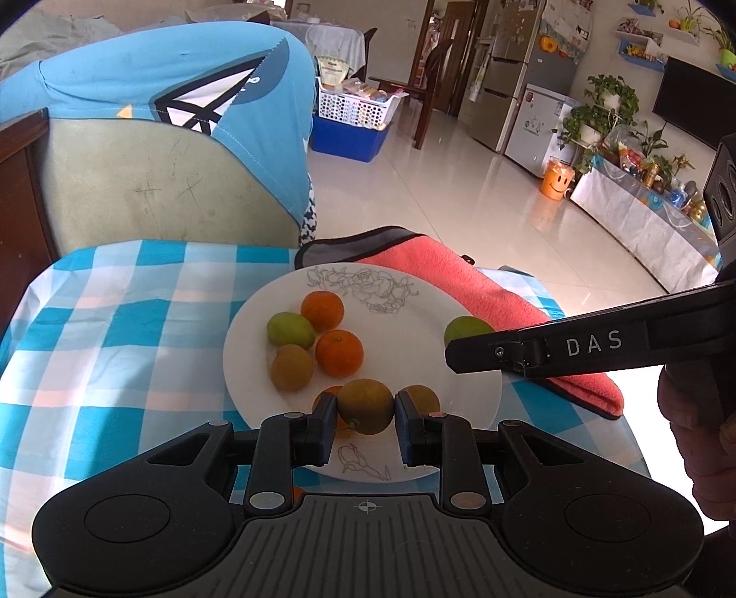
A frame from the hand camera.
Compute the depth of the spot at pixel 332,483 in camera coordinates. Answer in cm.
18.1 centimetres.

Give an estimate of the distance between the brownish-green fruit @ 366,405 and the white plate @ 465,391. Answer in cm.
12.1 centimetres.

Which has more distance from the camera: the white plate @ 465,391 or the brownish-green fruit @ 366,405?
The white plate.

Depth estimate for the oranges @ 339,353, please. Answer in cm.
22.6 centimetres.

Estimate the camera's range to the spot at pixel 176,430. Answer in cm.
18.5 centimetres.

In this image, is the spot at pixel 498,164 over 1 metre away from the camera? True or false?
True.

